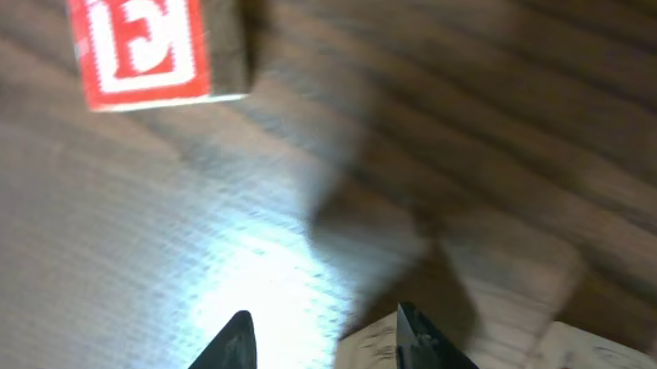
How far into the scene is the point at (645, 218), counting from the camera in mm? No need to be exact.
113 mm
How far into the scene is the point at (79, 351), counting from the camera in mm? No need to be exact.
142 mm
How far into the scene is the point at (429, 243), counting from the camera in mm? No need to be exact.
120 mm
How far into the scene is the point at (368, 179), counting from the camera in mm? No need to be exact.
119 mm
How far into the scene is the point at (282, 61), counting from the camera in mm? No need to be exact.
115 mm
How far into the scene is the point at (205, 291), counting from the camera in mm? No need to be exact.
131 mm
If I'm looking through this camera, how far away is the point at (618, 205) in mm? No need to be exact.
113 mm
